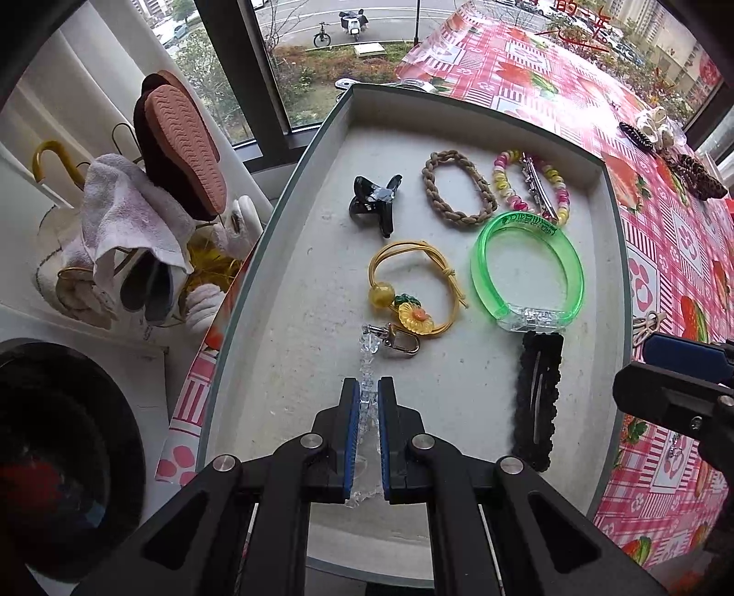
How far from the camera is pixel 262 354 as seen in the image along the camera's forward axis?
0.15 meters

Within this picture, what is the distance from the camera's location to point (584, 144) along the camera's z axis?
191mm

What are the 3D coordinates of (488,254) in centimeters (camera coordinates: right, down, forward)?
(7.1, -3.5, 15.7)

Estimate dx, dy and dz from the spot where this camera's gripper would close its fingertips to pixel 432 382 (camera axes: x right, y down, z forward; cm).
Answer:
(3.3, 0.1, 1.1)

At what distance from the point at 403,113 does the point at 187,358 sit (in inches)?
32.78

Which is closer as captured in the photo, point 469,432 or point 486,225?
point 469,432

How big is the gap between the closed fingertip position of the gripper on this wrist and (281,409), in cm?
5.2

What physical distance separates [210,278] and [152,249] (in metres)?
0.37

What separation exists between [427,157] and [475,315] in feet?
0.38

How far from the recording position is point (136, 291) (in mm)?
469

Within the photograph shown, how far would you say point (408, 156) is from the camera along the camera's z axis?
0.18 metres

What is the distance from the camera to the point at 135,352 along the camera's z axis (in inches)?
22.39

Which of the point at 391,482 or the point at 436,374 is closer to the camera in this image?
the point at 391,482

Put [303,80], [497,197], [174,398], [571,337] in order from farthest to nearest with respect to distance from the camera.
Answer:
[303,80], [174,398], [497,197], [571,337]

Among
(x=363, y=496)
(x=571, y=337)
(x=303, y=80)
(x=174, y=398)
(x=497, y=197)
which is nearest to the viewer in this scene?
(x=363, y=496)

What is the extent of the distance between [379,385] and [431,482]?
0.171 feet

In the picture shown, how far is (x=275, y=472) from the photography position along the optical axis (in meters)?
0.06

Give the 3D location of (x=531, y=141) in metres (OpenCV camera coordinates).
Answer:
(0.124, -0.131, 0.162)

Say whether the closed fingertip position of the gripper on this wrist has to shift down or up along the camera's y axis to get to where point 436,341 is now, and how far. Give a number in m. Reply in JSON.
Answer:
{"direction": "up", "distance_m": 0.020}

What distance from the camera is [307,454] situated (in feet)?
0.24

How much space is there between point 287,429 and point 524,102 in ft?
1.18

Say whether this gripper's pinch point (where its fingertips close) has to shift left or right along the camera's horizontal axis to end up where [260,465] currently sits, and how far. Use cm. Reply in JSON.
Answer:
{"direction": "left", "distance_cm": 3.2}

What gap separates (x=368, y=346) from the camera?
0.14 m

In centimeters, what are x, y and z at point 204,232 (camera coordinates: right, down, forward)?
(-45.4, -22.1, 65.8)

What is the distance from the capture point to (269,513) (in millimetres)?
50

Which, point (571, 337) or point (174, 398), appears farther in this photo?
point (174, 398)

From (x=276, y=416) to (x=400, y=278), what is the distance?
10.2cm
